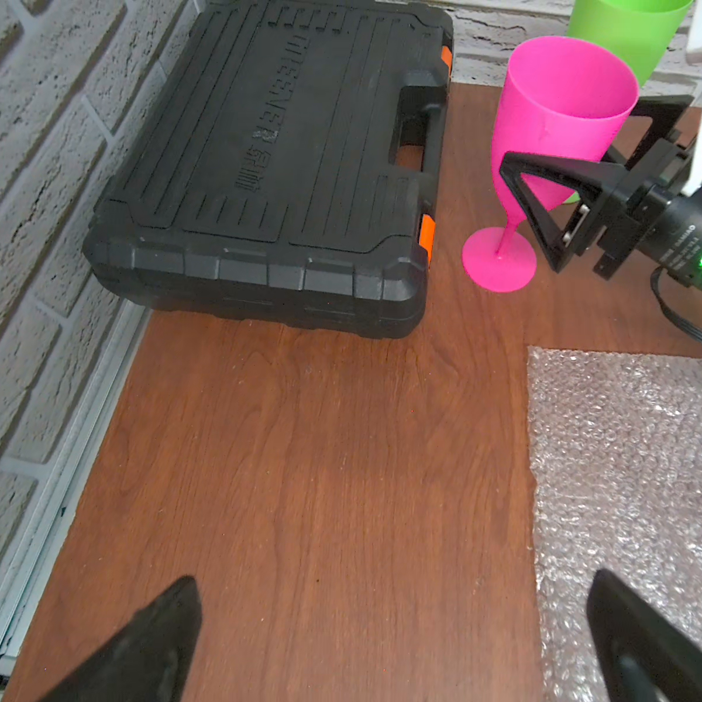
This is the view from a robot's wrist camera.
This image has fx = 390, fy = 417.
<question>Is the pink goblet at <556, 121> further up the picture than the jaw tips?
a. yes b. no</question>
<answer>a.</answer>
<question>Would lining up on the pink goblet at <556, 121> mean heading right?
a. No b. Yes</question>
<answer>b.</answer>
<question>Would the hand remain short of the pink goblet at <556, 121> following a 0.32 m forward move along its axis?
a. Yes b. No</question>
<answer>b.</answer>
